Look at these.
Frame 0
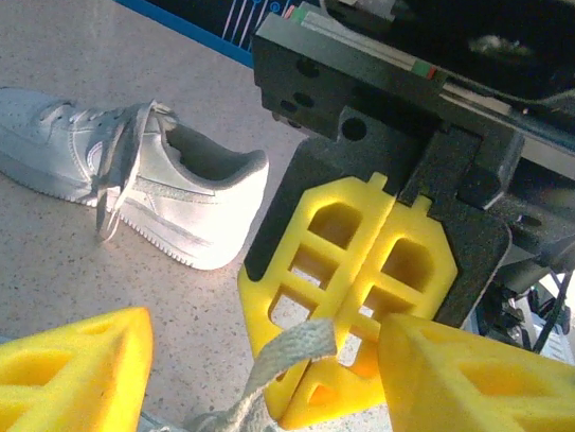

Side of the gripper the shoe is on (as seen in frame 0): left
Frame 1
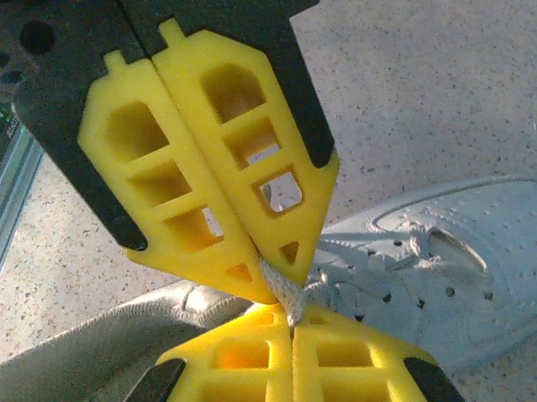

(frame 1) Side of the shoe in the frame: right.
